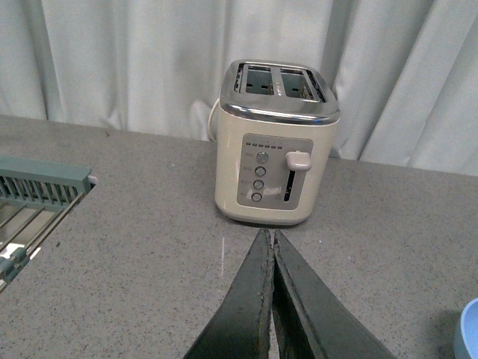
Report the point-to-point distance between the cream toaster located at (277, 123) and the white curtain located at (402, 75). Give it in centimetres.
31.8 centimetres

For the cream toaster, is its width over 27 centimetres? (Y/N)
N

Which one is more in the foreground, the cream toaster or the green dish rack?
the cream toaster

